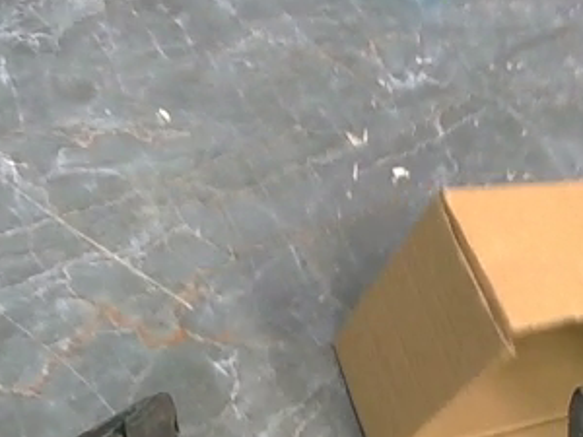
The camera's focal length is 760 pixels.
For the log: distance between the surface at (x=2, y=164) and the surface at (x=552, y=245), in inches?
7.4
If I drew a straight line from the surface at (x=123, y=94) to the surface at (x=212, y=434), how long would it be, in inches?
5.5
Which is closer: the surface at (x=199, y=51), the surface at (x=286, y=329)?
surface at (x=286, y=329)
Tell me the distance between the camera and the surface at (x=212, y=434). Answer in inches.
10.0
Depth to the surface at (x=16, y=391), please. Answer in inches.
9.5
Determine whether the surface at (x=2, y=164) is positioned at a distance of less than 14 inches from the camera. Return a boolean.
true
Could you figure out which of the surface at (x=552, y=245) and the surface at (x=123, y=94) is farther away?
surface at (x=123, y=94)
Distance, the surface at (x=286, y=329) to the surface at (x=199, y=51), in inches?
5.1
